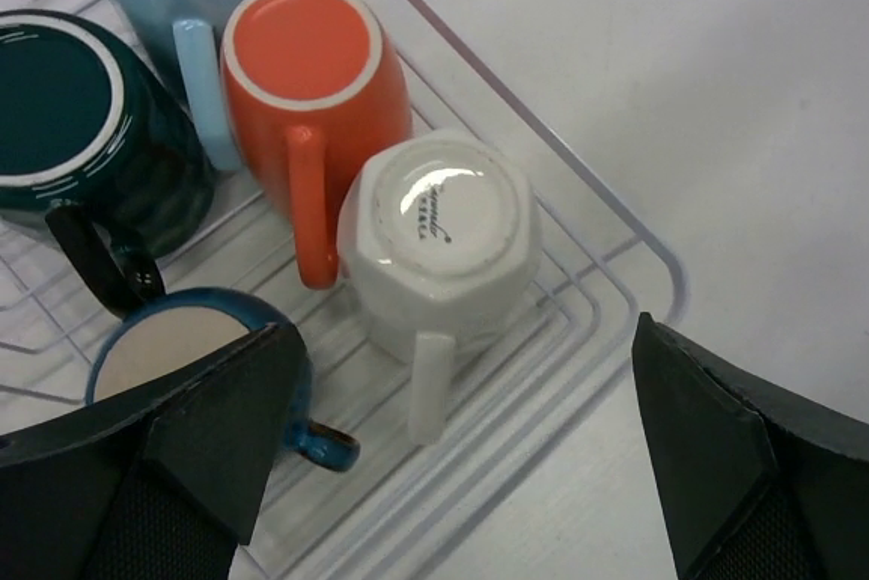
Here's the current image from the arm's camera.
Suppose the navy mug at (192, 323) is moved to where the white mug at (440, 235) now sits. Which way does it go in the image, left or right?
right
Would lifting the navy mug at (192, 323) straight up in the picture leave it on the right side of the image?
no
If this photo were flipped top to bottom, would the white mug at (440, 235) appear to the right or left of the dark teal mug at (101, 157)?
right
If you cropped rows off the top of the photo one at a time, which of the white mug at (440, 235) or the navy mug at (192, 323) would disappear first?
the white mug
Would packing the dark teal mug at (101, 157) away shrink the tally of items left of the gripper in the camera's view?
yes
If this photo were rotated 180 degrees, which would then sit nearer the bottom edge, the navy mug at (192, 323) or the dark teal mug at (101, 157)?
the dark teal mug
